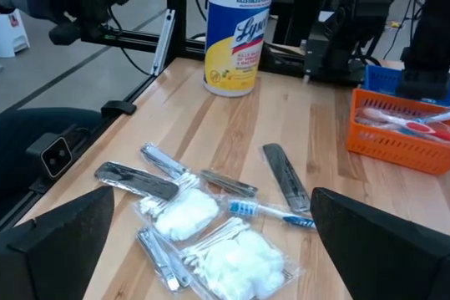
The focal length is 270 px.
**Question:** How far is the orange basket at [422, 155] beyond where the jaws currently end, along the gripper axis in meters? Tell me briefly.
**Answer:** That'd be 0.249 m.

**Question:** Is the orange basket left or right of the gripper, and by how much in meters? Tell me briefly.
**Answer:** I'd say 0.311 m to the right.

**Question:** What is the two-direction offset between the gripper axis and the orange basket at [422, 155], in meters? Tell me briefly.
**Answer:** You'd move 0.311 m to the right and 0.079 m down.

